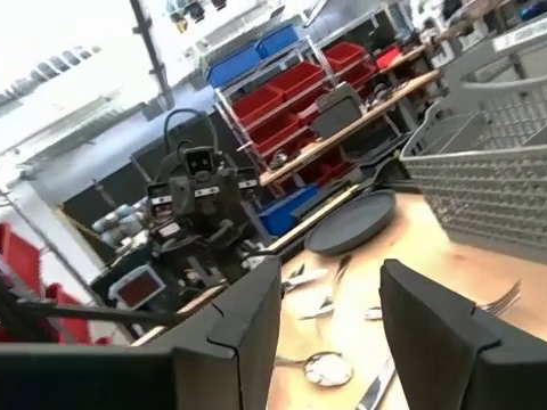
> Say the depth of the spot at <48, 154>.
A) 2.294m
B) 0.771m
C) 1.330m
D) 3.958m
D
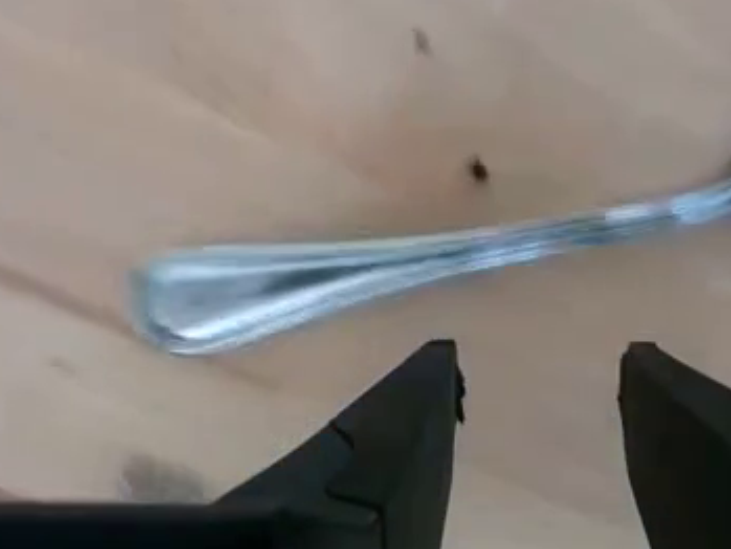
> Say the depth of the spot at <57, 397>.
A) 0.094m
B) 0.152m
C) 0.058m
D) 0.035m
B
